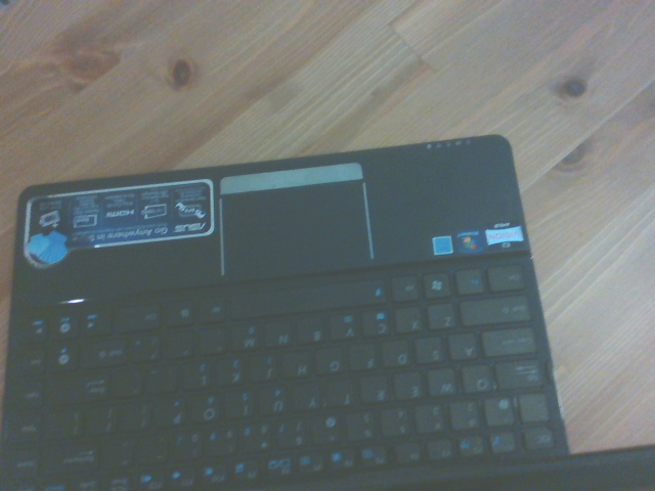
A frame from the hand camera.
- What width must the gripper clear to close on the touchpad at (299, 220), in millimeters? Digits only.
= 84
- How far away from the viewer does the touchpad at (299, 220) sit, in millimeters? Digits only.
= 353
